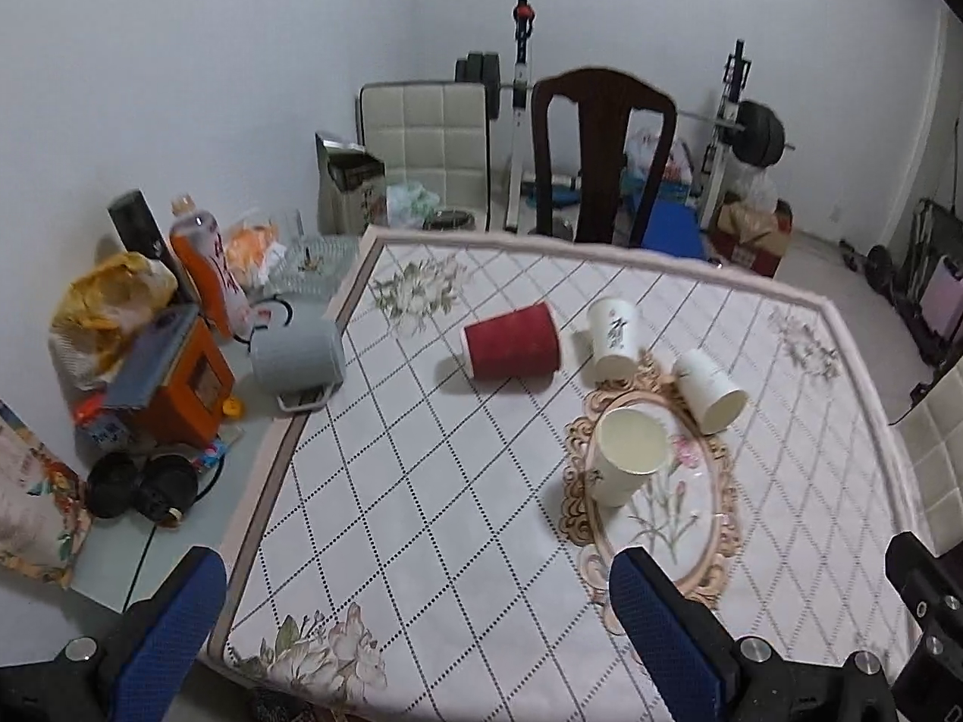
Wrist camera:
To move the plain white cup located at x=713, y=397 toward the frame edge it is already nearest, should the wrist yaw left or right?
Left
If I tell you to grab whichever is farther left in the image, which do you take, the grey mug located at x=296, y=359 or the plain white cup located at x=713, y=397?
The grey mug
